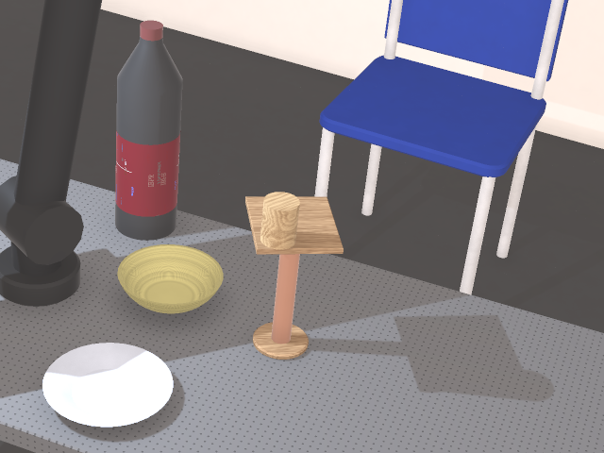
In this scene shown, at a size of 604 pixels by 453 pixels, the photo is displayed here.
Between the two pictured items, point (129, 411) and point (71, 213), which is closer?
point (129, 411)

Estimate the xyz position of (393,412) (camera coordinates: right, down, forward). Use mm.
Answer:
(110, 225, 1472)

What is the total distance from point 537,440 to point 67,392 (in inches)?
22.07

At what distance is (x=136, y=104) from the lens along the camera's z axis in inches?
63.74

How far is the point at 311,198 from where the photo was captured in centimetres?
151.5

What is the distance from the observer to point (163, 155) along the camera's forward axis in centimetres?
166.7

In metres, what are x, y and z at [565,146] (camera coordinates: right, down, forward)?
(0.804, -0.243, 3.720)

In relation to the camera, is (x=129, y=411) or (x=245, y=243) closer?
(x=129, y=411)

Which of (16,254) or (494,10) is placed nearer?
(16,254)

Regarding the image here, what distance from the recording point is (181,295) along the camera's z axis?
5.328ft

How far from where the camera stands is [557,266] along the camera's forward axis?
10.348 feet

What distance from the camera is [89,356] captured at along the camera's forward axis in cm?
148.8

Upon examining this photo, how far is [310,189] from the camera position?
336.4cm

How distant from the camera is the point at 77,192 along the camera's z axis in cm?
182.3

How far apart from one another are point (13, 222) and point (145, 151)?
218 millimetres

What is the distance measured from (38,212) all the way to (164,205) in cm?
24.1

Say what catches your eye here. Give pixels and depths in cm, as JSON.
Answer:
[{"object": "bottle", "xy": [148, 139], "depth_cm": 164.5}, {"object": "bowl", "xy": [170, 277], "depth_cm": 165.4}]

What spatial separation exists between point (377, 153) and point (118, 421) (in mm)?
1871
